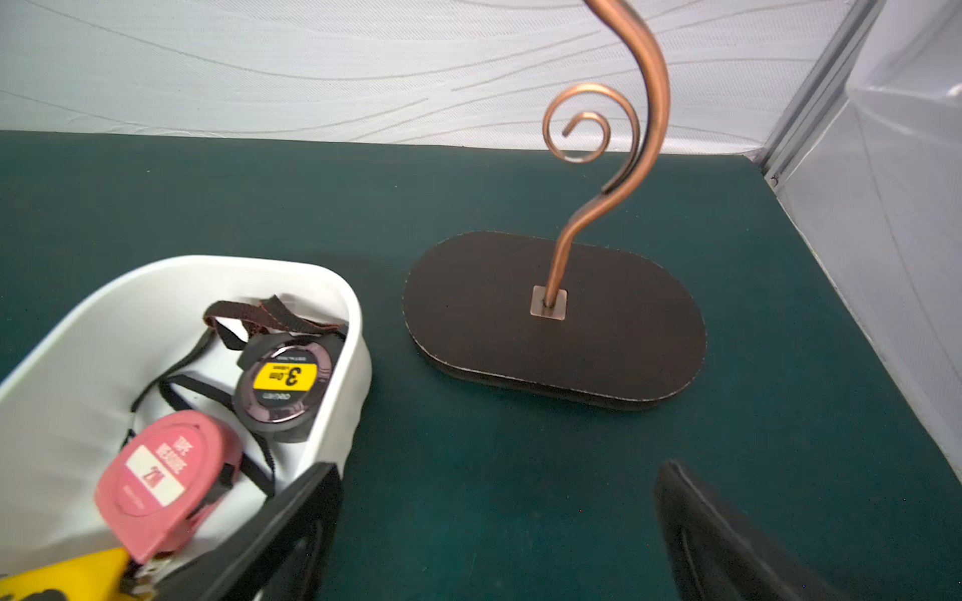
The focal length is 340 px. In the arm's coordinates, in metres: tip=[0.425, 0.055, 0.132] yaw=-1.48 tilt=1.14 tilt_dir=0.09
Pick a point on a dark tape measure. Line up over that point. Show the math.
Dark tape measure: pixel (285, 361)
Where the gripper would land: (492, 539)
Error right in the image: about -0.132 m
Error up in the image: about 0.082 m
Image right, in the arm's axes = (cos(yaw), sin(yaw)) = (cos(-1.48), sin(-1.48)) = (0.091, -0.996)
Image up, in the arm's axes = (-sin(yaw), cos(yaw)) = (0.996, 0.091)
Move = error right * image right + error up * image up = -0.132 * (0.091, -0.996) + 0.082 * (0.996, 0.091) = (0.070, 0.139) m
Target = tip + move = (0.425, 0.055) + (0.070, 0.139) = (0.495, 0.194) m
Distance to move = sqrt(0.070^2 + 0.139^2) = 0.156 m
Already lined up (within 0.02 m)? 0.156 >= 0.02, so no
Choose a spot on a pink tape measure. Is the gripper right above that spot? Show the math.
Pink tape measure: pixel (165, 483)
Where the gripper would land: (492, 539)
Error right in the image: about -0.177 m
Error up in the image: about 0.019 m
Image right, in the arm's axes = (cos(yaw), sin(yaw)) = (cos(-1.48), sin(-1.48)) = (0.091, -0.996)
Image up, in the arm's axes = (-sin(yaw), cos(yaw)) = (0.996, 0.091)
Move = error right * image right + error up * image up = -0.177 * (0.091, -0.996) + 0.019 * (0.996, 0.091) = (0.003, 0.178) m
Target = tip + move = (0.425, 0.055) + (0.003, 0.178) = (0.428, 0.233) m
Distance to move = sqrt(0.003^2 + 0.178^2) = 0.178 m
Lined up (within 0.02 m)? 0.178 >= 0.02, so no
